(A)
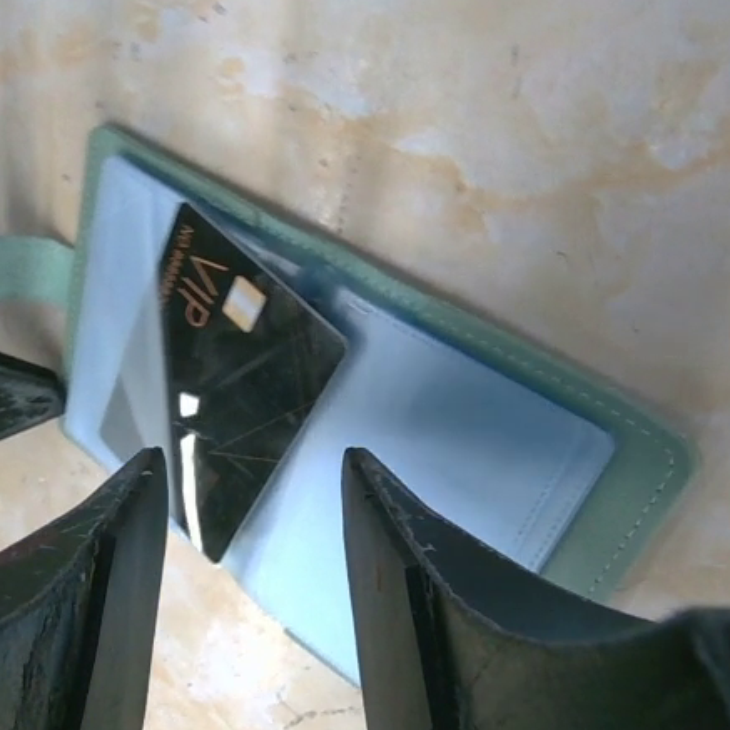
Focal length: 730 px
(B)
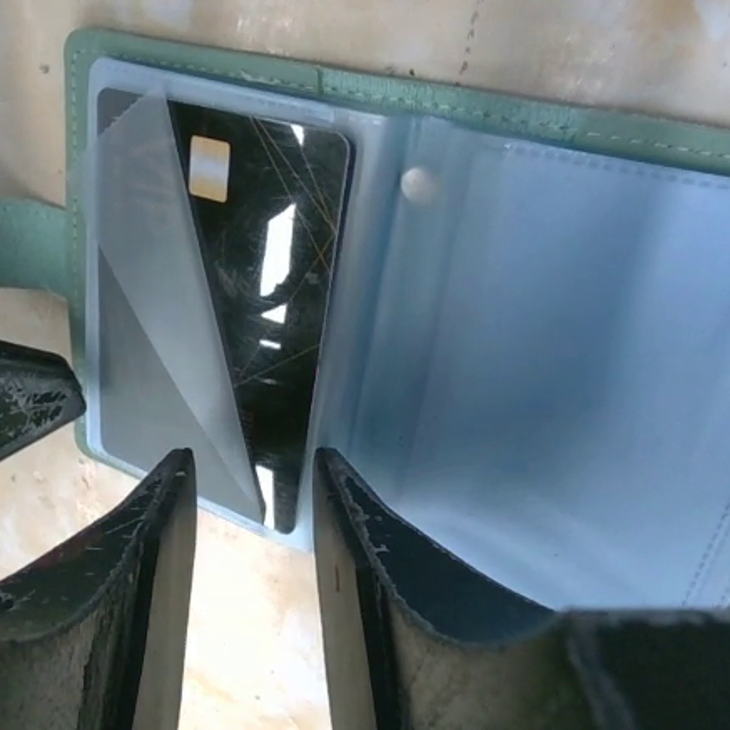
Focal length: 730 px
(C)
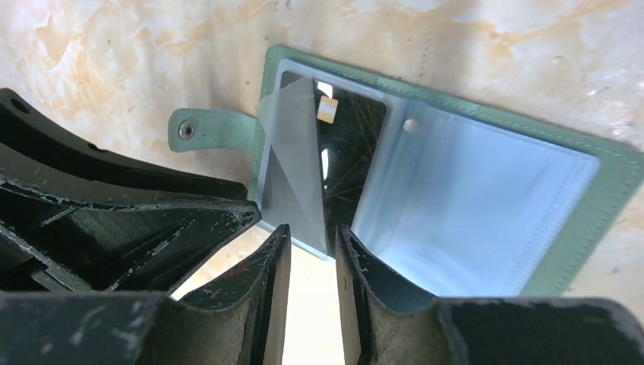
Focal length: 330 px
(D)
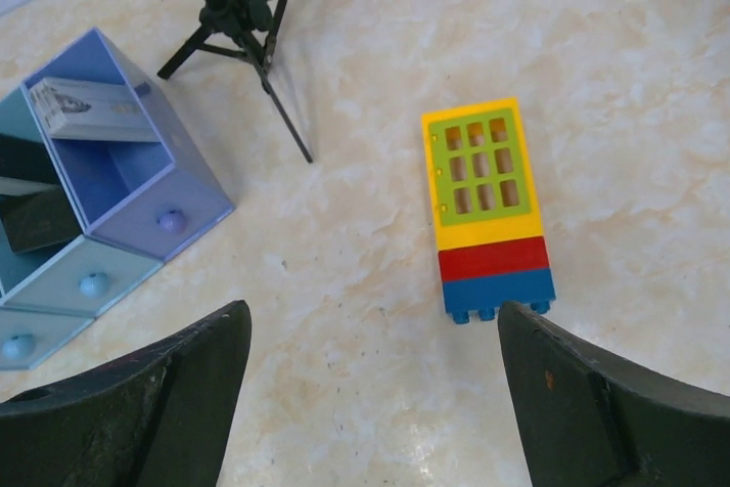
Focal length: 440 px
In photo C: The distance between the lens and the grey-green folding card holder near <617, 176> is 0.117 m.
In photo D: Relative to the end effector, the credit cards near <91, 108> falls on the left.
